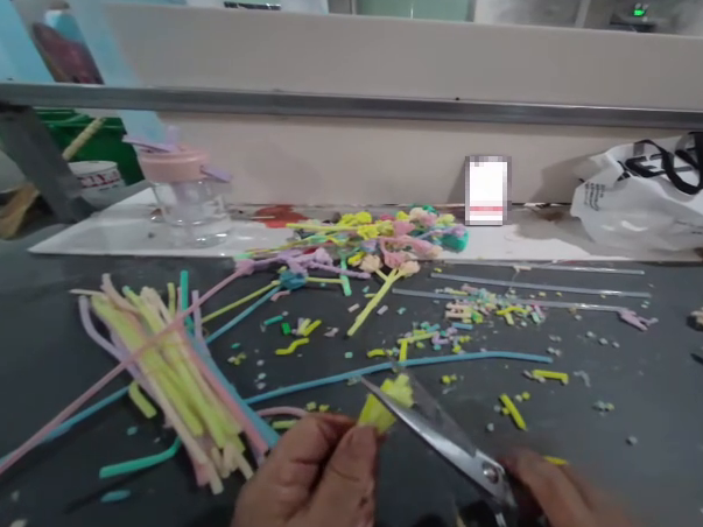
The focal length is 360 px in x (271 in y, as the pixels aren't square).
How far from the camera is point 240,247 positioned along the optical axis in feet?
2.08

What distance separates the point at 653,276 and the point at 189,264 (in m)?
0.69

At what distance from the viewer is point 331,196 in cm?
73.6

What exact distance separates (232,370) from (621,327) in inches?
16.96

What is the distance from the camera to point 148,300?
0.52m

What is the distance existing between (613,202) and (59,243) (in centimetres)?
88.0

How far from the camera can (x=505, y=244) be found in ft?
1.88

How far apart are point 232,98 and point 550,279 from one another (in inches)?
22.94

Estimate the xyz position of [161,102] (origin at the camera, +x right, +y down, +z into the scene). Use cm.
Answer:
(-26.9, -31.3, 56.3)

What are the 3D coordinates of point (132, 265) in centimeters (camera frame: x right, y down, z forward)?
(-30.0, -0.4, 61.4)

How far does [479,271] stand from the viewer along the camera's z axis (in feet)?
1.70

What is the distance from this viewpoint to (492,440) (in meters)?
0.31

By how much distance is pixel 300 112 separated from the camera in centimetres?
55.0

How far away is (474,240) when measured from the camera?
0.59m

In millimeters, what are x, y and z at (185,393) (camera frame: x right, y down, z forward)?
(-131, 141, 375)

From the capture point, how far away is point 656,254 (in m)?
0.50
